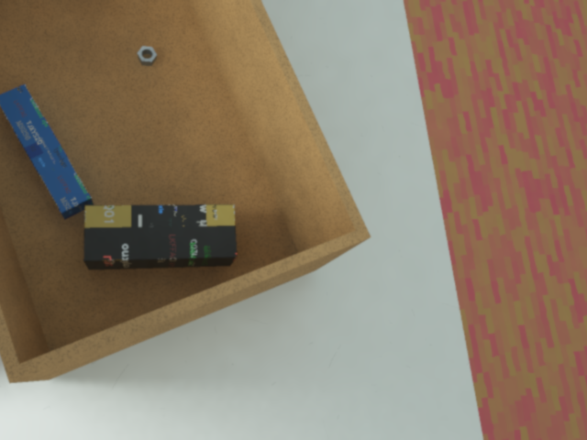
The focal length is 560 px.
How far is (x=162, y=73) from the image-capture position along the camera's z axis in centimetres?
86.1

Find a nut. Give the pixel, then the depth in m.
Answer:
(147,51), 0.858 m

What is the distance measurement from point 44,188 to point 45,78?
0.173m

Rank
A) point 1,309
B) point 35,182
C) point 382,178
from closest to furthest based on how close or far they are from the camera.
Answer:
point 1,309 → point 35,182 → point 382,178

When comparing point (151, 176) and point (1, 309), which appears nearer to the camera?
point (1, 309)

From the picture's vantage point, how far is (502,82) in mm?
2198

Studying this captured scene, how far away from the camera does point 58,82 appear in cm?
81.5

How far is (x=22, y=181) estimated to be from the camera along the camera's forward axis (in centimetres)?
76.5

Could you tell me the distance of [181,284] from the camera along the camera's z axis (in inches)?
30.87

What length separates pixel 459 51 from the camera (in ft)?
7.179

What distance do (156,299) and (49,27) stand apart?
45.0cm

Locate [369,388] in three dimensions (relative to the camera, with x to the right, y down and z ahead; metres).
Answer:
(0.109, 0.243, 0.817)

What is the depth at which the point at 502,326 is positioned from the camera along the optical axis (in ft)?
6.319

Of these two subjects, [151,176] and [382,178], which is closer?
[151,176]

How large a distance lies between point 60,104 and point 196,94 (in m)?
0.205

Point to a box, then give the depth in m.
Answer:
(159,236), 0.726 m

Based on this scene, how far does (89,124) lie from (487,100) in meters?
1.725

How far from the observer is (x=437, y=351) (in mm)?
858

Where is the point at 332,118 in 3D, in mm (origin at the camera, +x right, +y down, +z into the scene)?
(63, -166, 918)
